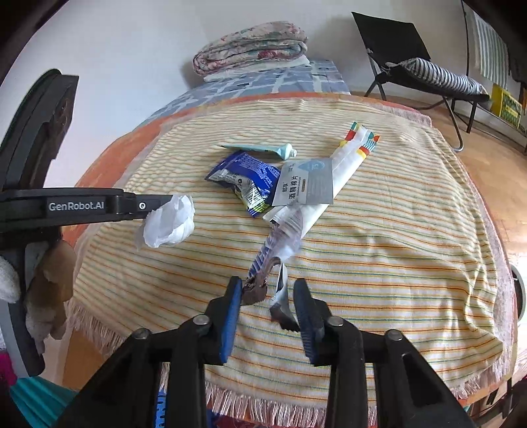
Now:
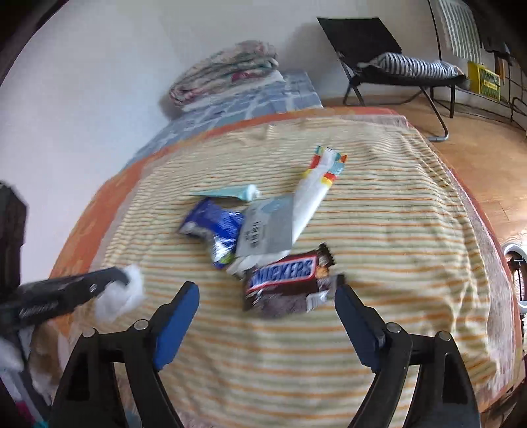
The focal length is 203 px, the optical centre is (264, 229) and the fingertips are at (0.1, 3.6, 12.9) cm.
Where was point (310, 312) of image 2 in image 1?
[346, 266]
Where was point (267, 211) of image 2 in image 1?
[306, 169]
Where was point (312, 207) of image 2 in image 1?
[348, 174]
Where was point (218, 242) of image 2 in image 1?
[254, 190]
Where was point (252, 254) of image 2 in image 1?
[291, 204]
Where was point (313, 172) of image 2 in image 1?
[349, 144]
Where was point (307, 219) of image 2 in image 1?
[343, 183]
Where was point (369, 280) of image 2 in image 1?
[400, 243]
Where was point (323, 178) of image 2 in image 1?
[358, 150]
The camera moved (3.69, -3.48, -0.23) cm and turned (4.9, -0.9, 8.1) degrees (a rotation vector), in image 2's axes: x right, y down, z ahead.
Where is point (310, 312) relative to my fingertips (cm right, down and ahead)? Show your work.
Same point in image 1: (346, 266)
Lens distortion: small
With the camera's turn undone = (346, 266) rotated by (-4.9, 0.9, -8.1) degrees = (357, 272)
Parallax in x = 357 − 310 = 47 px
Pixels from centre = 357 − 264 = 93 px
Depth = (focal length × move right − pixels from centre × move ahead) ÷ parallax = (203 × 3.69 − 93 × (-0.23)) ÷ 47 = (749.07 − (-21.39)) ÷ 47 = 770.46 ÷ 47 = 16.4 cm
Right of the camera ≈ 4.0 cm
Down from the camera ≈ 7.3 cm
From the fingertips = (right, down, depth) − fingertips = (4.0, 7.3, 16.4) − (0.1, 3.6, 12.9) = (3.9, 3.7, 3.5) cm
Would the fingertips close on that exact spot? no
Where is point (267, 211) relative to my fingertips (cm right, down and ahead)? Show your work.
Same point in image 1: (306, 169)
Lens distortion: small
With the camera's turn undone = (306, 169) rotated by (-4.9, 0.9, -8.1) degrees = (301, 182)
Parallax in x = 301 − 267 = 34 px
Pixels from centre = 301 − 264 = 37 px
Depth = (focal length × move right − pixels from centre × move ahead) ÷ parallax = (203 × 3.69 − 37 × (-0.23)) ÷ 34 = (749.07 − (-8.51)) ÷ 34 = 757.58 ÷ 34 = 22.3 cm
Right of the camera = (x − centre x) × depth ÷ focal length = (267 − 264) × 22.3 ÷ 203 = 0.3 cm
Down from the camera = (y − centre y) × depth ÷ focal length = (211 − 229) × 22.3 ÷ 203 = -2.0 cm
From the fingertips = (right, down, depth) − fingertips = (0.3, -2.0, 22.3) − (0.1, 3.6, 12.9) = (0.2, -5.6, 9.4) cm
Would the fingertips close on that exact spot? no
